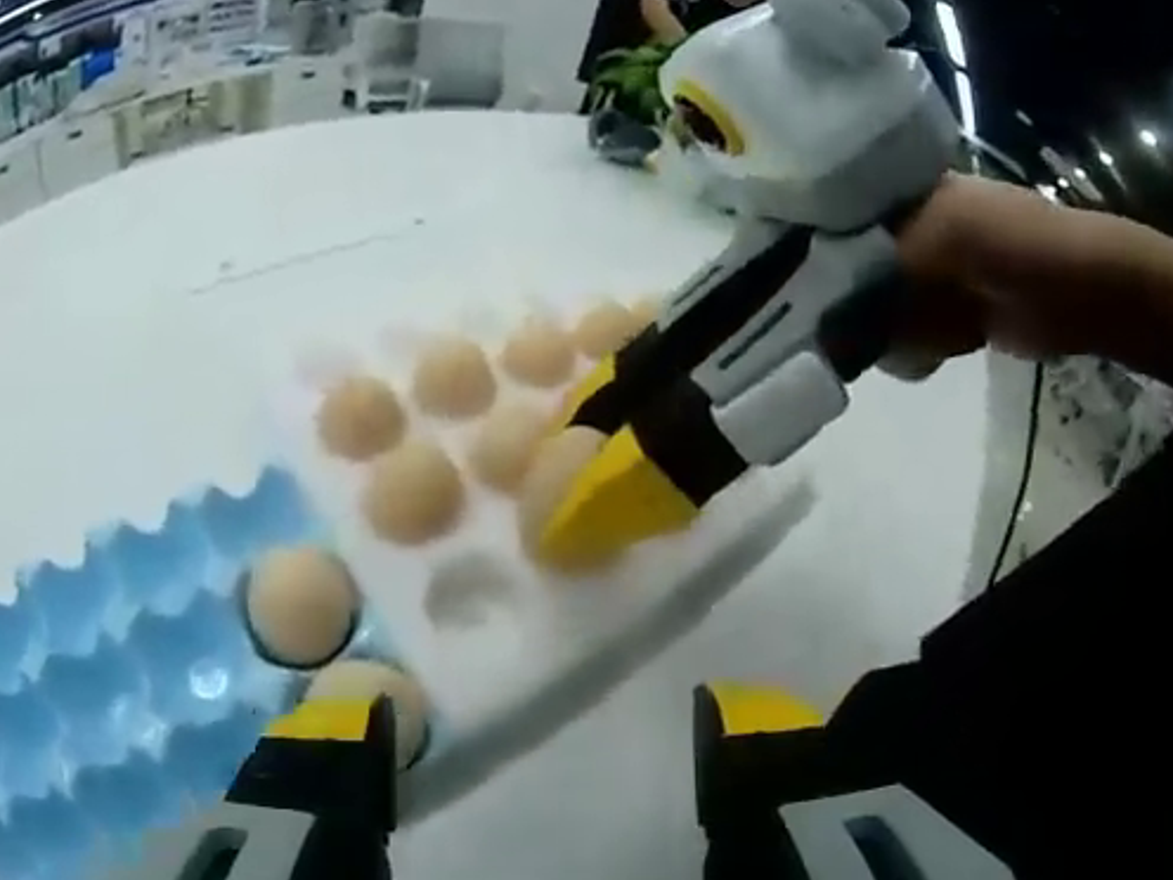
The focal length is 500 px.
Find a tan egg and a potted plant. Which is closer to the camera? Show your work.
Tan egg: pixel (412, 497), depth ≈ 19.6 cm
Potted plant: pixel (627, 107), depth ≈ 73.6 cm
Depths: 19.6 < 73.6
Closer: tan egg
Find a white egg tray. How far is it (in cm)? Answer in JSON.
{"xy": [512, 644], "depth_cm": 17.5}
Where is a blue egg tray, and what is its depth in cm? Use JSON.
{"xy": [145, 703], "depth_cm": 12.3}
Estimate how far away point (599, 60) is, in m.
0.669
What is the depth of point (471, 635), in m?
0.174
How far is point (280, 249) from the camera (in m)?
0.396
